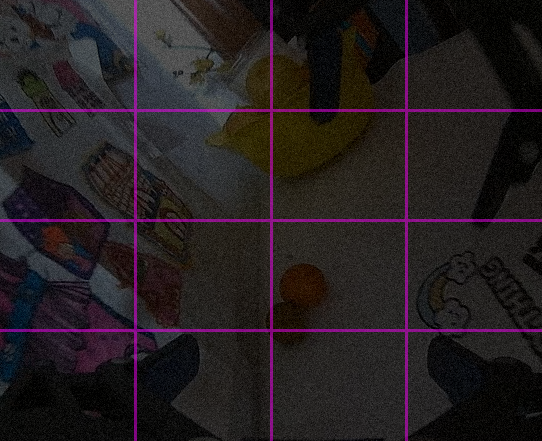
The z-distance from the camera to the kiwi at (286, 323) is 0.239 m.
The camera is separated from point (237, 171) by 0.462 m.
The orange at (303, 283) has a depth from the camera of 0.255 m.
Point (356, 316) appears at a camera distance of 0.223 m.
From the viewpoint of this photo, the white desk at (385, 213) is 0.279 m away.
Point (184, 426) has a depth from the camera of 0.064 m.
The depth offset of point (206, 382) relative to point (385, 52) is -0.964 m.
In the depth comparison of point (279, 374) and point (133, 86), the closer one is point (279, 374).
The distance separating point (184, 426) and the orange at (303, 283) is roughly 0.194 m.
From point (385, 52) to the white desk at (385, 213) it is 1.090 m.
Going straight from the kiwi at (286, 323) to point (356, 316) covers 0.047 m.
